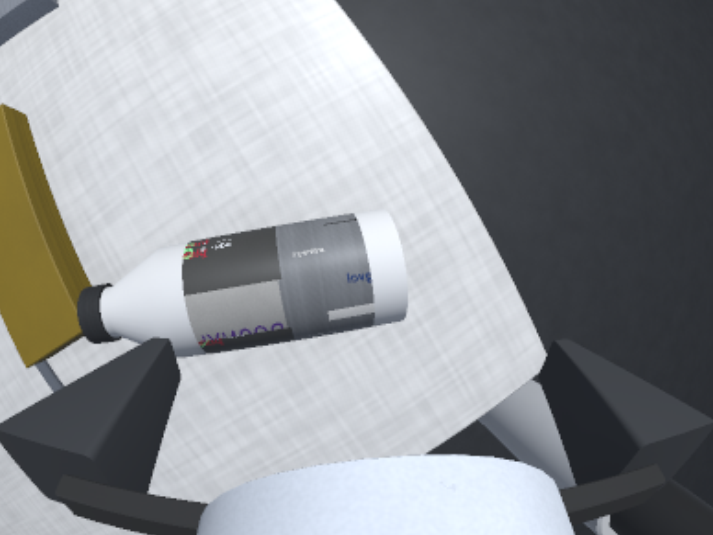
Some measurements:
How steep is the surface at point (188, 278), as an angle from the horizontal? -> 24 deg
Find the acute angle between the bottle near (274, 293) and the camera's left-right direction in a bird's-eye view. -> 9 deg
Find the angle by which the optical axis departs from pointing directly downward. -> 9 deg
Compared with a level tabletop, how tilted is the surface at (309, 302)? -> 16 deg
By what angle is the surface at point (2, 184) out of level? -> 0 deg
